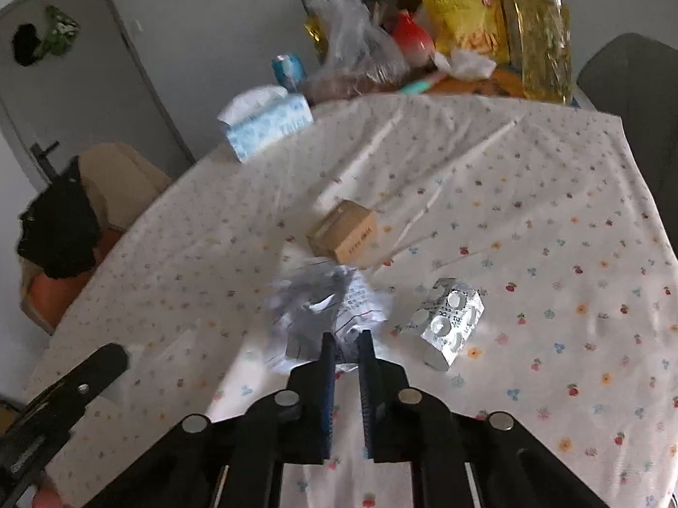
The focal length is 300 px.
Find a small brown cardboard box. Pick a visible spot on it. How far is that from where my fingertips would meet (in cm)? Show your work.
Where the fingertips would meet: at (345, 345), depth: about 12.9 cm
Small brown cardboard box: at (341, 236), depth: about 21.4 cm
Ahead = object depth - fingertip depth = 21.4 - 12.9 = 8.5 cm
Right of the fingertips: about -0.2 cm
Down from the fingertips: about -5.4 cm
Straight-line distance = sqrt(ahead^2 + right^2 + down^2) = sqrt(8.5^2 + (-0.2)^2 + (-5.4)^2) = 10.1 cm
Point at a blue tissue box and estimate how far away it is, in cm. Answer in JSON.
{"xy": [287, 114], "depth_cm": 43.0}
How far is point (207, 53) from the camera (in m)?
1.02
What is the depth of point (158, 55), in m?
1.09
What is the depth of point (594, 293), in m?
0.15
